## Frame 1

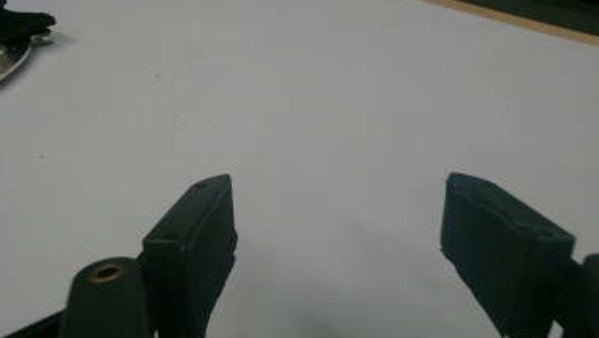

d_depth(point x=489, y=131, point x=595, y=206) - 41 millimeters
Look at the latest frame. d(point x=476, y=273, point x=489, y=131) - 178 millimeters
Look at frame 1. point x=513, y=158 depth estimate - 211 millimeters
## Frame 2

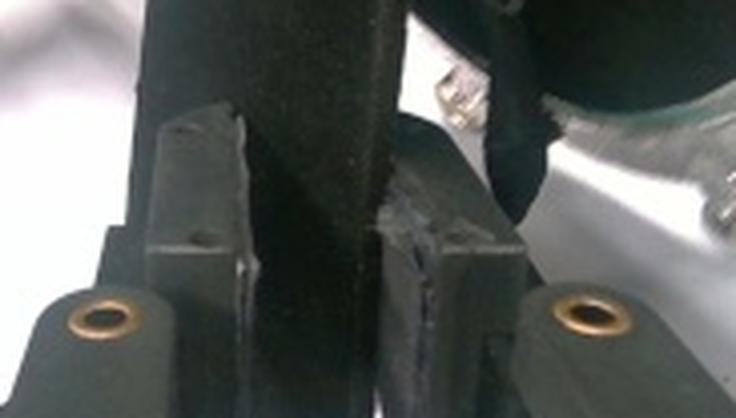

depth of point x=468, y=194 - 81 millimeters
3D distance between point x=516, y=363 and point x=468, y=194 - 17 millimeters
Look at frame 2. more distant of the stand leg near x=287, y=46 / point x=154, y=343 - the stand leg near x=287, y=46
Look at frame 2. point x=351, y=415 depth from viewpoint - 87 millimeters
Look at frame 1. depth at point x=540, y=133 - 233 millimeters
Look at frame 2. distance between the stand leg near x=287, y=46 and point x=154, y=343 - 37 millimeters
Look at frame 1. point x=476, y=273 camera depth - 81 millimeters
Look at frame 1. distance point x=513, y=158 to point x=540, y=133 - 43 millimeters
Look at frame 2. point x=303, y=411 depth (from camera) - 92 millimeters
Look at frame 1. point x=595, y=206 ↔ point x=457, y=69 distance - 147 millimeters
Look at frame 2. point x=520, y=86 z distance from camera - 133 millimeters
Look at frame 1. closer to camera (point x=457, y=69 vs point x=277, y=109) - point x=277, y=109
